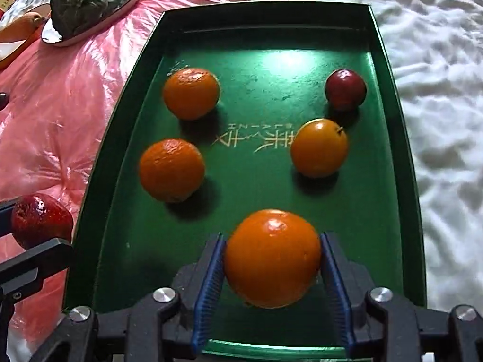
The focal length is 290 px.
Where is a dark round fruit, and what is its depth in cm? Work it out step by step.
Location: (345, 85)
Endpoints: (335, 70), (354, 108)
Span in pixels = sqrt((354 - 335)**2 + (108 - 70)**2) = 42 px
Physical span ~ 3.2 cm
Depth = focal length * physical span / span in pixels = 290 * 3.2 / 42 = 22.1 cm
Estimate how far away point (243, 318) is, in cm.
16.0
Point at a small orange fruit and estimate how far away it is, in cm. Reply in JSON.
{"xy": [192, 89], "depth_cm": 20.4}
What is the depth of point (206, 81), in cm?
20.8
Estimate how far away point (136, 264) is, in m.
0.179
